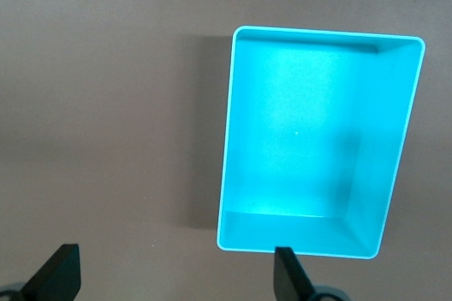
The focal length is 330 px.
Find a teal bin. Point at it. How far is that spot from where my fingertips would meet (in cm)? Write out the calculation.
Where the fingertips would meet: at (180, 253), depth: about 16.4 cm
Teal bin: at (321, 99), depth: about 53.0 cm
Forward = object depth - fingertip depth = 53.0 - 16.4 = 36.6 cm
Right of the fingertips: about 20.2 cm
Down from the fingertips: about -11.3 cm
Total distance = sqrt(forward^2 + right^2 + down^2) = sqrt(36.6^2 + 20.2^2 + (-11.3)^2) = 43.3 cm
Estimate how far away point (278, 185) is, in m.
0.569
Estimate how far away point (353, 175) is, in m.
0.547
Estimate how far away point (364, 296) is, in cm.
62.5
